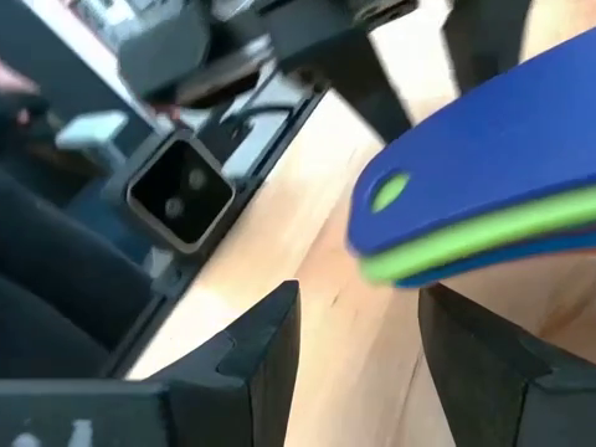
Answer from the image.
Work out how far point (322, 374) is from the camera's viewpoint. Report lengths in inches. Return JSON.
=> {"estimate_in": 4.6}
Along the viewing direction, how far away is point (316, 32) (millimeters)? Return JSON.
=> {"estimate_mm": 120}
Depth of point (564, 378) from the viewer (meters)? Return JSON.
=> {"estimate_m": 0.055}
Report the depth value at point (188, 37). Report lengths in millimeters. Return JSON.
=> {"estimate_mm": 126}
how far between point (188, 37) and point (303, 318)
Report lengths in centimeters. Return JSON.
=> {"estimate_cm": 9.6}
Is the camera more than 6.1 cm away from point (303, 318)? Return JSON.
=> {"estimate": true}
